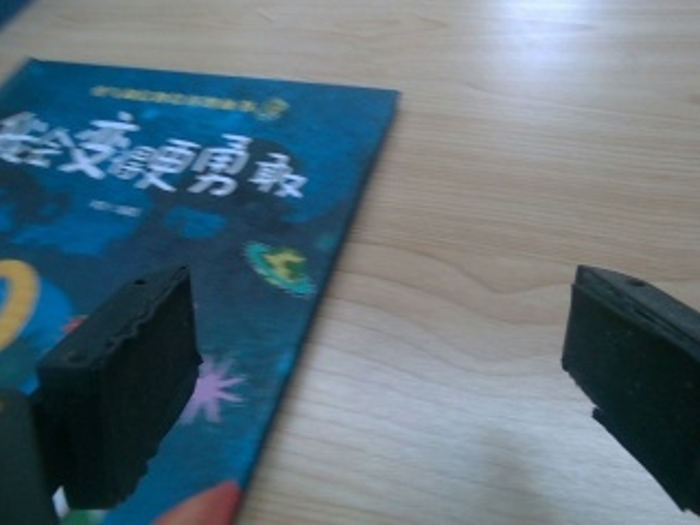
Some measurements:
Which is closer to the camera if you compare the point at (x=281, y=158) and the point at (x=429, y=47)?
the point at (x=281, y=158)
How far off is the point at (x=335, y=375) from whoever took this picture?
roughly 6.0 in
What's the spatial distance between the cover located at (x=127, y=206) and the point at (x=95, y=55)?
roughly 5.7 in
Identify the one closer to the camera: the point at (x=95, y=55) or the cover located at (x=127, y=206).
the cover located at (x=127, y=206)
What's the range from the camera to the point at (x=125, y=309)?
roughly 3.1 in
